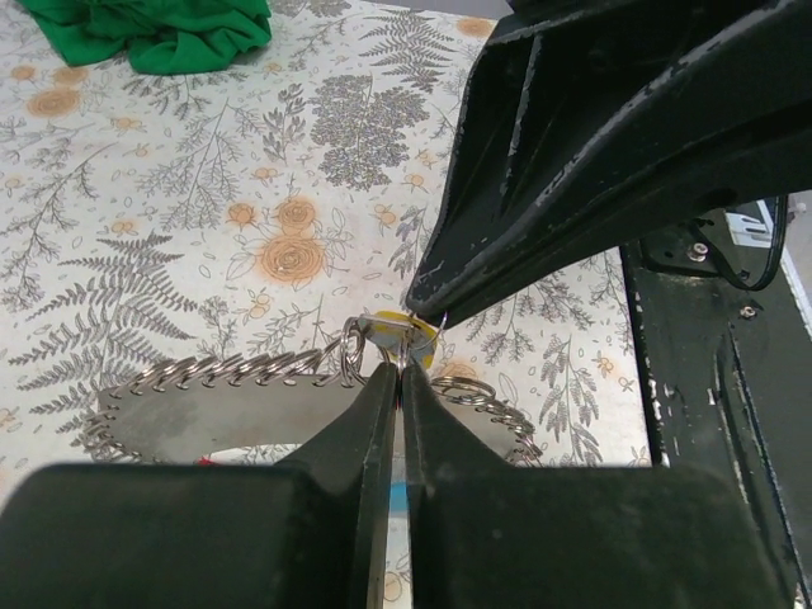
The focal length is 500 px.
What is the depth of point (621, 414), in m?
0.293
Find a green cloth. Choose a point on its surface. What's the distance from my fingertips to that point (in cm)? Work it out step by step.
Where the fingertips would meet: at (396, 372), depth ~ 14.9 cm
Green cloth: at (170, 37), depth ~ 45.1 cm
Ahead = object depth - fingertip depth = 45.1 - 14.9 = 30.2 cm
Right of the fingertips ~ -21.6 cm
Down from the fingertips ~ -27.1 cm
Distance = sqrt(ahead**2 + right**2 + down**2) = sqrt(30.2**2 + (-21.6)**2 + (-27.1)**2) = 46.0 cm
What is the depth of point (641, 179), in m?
0.108
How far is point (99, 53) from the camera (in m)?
0.442
